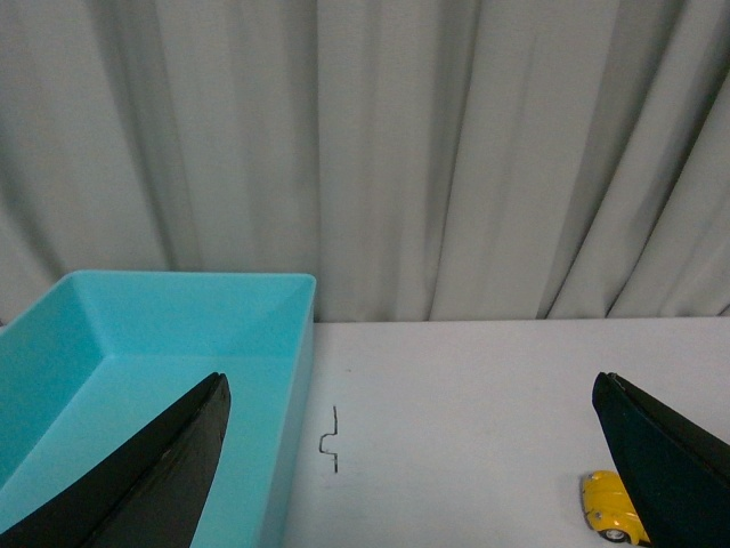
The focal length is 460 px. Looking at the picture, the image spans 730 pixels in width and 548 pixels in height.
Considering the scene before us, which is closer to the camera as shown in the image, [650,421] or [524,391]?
[650,421]

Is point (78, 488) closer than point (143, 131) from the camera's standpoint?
Yes

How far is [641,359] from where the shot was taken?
19.37 inches

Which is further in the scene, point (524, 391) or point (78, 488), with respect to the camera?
point (524, 391)

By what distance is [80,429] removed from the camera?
398 mm

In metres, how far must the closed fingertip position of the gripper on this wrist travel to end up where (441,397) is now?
0.357

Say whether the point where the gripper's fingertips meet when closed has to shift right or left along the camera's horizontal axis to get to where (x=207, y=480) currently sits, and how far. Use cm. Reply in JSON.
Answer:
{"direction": "left", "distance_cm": 4.0}

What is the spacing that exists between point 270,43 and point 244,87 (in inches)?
1.60

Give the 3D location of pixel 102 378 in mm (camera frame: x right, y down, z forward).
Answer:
(-262, 98, 450)

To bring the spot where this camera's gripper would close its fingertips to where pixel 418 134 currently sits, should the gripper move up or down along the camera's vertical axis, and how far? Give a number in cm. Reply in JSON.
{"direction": "up", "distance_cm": 15.2}

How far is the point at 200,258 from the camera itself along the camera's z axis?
1.568 feet

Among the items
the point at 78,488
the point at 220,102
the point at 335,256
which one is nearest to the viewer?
the point at 78,488

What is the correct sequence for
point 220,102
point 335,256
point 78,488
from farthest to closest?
point 335,256
point 220,102
point 78,488

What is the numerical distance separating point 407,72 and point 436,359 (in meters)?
0.282

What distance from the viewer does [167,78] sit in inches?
14.88

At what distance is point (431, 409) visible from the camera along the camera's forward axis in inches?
16.91

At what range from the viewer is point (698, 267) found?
0.514m

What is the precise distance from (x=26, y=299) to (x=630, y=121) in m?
0.648

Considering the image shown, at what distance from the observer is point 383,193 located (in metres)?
0.438

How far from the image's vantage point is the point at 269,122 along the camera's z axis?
1.304 feet

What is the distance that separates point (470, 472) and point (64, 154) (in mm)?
446

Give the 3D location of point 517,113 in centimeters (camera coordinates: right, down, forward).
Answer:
(13.3, -14.5, 39.5)

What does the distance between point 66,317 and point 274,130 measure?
0.257 m

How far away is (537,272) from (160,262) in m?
0.404

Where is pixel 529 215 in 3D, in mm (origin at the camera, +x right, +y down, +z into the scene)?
(166, -66, 458)

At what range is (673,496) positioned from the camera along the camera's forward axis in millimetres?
79

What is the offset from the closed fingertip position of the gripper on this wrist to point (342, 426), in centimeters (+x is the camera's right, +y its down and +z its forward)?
(-2.9, 11.0, 30.8)
